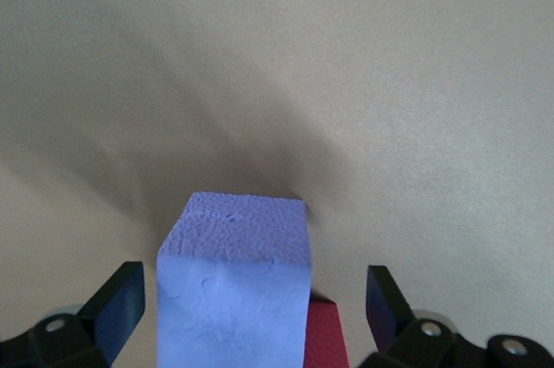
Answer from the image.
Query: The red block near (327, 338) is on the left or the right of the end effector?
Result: right
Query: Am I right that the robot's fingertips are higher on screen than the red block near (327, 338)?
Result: yes
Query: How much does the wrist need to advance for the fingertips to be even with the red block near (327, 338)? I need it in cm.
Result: about 1.3 cm
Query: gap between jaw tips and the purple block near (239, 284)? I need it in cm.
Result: about 2.8 cm
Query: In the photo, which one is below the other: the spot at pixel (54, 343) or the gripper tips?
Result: the spot at pixel (54, 343)
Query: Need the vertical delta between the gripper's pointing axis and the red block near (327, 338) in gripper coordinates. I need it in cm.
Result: 3.4 cm down
